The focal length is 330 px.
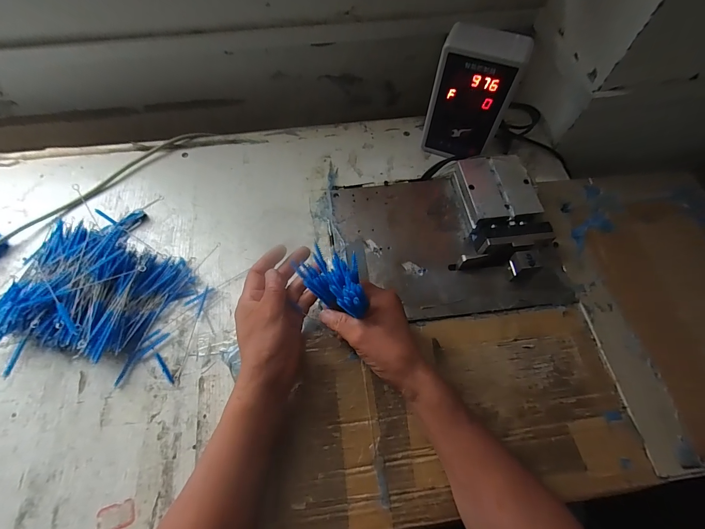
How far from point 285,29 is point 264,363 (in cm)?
54.2

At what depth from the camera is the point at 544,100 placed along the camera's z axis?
0.592m

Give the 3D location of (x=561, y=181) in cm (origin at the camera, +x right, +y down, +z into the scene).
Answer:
(35.4, -14.1, 55.3)

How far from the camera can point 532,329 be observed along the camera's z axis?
429mm

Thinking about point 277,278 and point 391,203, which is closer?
point 277,278

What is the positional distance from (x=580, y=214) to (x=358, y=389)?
436mm

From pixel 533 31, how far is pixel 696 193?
0.383 metres

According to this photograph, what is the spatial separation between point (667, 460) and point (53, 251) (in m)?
0.774

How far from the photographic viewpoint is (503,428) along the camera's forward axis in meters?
0.376

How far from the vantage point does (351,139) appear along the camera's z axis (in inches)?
23.27

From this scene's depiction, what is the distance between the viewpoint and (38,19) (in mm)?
494

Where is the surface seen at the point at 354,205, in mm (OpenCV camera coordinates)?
(4, -92, 510)

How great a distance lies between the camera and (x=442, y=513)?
0.341 meters

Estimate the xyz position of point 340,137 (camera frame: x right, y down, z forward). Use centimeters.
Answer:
(-2.1, -23.1, 59.3)

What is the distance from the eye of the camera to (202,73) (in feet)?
1.998

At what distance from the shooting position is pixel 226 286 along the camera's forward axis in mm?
459

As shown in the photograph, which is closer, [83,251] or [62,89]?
[83,251]

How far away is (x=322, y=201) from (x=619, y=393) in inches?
18.49

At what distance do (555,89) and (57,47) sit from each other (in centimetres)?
84.3

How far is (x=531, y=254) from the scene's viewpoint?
43.1 centimetres

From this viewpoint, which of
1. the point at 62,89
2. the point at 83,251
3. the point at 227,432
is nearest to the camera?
the point at 227,432

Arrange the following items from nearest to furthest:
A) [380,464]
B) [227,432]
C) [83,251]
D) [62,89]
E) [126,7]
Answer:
[227,432], [380,464], [83,251], [126,7], [62,89]

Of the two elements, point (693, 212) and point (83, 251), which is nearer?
point (83, 251)
